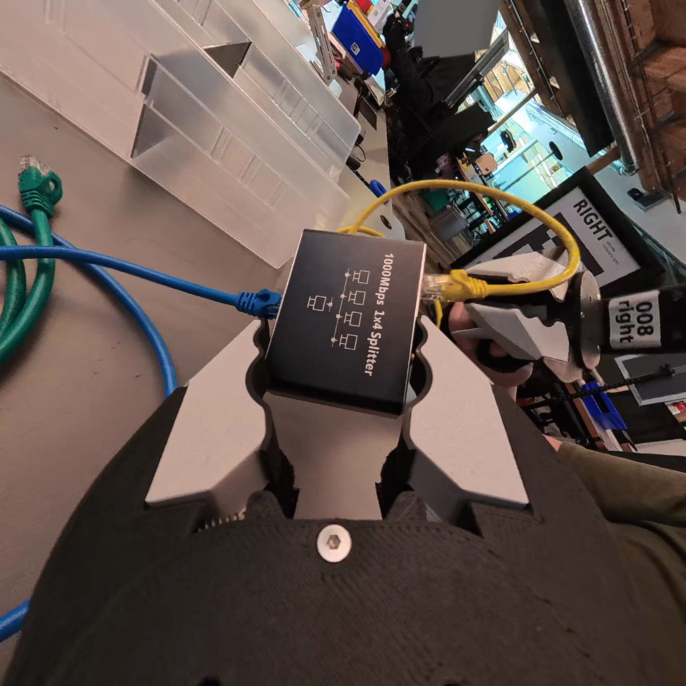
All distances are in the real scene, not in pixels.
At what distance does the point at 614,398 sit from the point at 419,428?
288.4 cm

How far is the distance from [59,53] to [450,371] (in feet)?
0.921

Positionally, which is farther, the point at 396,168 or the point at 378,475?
the point at 396,168

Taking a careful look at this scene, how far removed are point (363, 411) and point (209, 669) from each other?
3.45 inches

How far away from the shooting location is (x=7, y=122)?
17.0 cm

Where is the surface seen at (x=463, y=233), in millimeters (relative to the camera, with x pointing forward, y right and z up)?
(4725, 1985, 1798)

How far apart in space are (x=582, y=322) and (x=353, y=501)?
0.683ft

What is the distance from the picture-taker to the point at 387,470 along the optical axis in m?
0.249

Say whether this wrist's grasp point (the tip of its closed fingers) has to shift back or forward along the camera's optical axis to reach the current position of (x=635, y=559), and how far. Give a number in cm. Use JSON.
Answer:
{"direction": "forward", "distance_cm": 12.0}

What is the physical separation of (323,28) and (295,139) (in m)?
0.902

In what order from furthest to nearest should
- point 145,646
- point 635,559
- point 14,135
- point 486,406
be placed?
point 635,559 > point 14,135 > point 486,406 > point 145,646

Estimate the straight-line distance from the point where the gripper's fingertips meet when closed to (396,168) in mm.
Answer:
2150

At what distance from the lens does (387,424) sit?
11.28 inches

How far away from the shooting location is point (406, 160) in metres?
1.867

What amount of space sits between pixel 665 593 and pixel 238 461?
401 millimetres

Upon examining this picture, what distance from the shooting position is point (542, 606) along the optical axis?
4.3 cm

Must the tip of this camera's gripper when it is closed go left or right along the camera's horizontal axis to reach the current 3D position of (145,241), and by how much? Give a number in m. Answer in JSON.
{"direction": "left", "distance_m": 0.134}

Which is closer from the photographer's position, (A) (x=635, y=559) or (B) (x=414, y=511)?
(B) (x=414, y=511)

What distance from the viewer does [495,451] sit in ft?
0.229

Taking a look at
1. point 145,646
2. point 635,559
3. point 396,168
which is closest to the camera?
point 145,646

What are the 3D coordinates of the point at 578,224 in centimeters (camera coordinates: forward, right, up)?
(58.7, 48.0, 24.1)

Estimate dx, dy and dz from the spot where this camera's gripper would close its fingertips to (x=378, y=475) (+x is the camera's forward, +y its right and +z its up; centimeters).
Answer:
(9.3, 3.1, -12.7)

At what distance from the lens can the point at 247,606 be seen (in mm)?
43

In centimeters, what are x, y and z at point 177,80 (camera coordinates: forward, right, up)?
(17.1, -9.9, 15.6)

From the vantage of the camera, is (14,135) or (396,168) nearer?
(14,135)

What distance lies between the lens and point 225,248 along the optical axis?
24.6 centimetres

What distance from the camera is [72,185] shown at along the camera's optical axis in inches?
7.09
